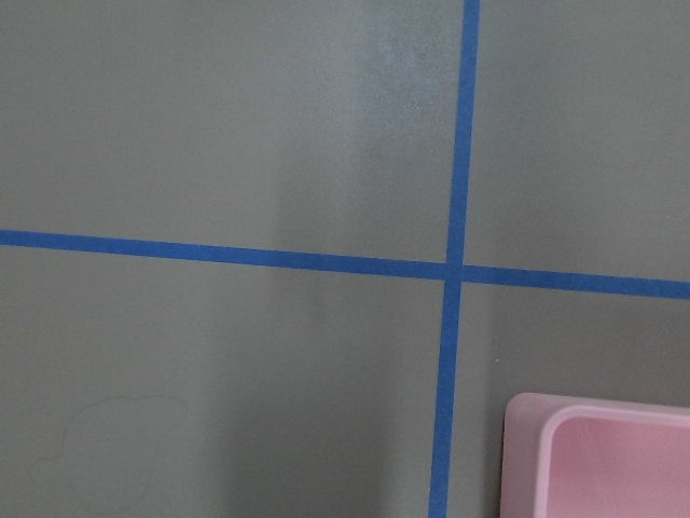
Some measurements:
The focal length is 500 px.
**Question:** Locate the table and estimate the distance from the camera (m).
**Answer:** (216,130), 0.322 m

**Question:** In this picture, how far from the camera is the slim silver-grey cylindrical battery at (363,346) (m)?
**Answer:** I don't see the slim silver-grey cylindrical battery anywhere in the frame.

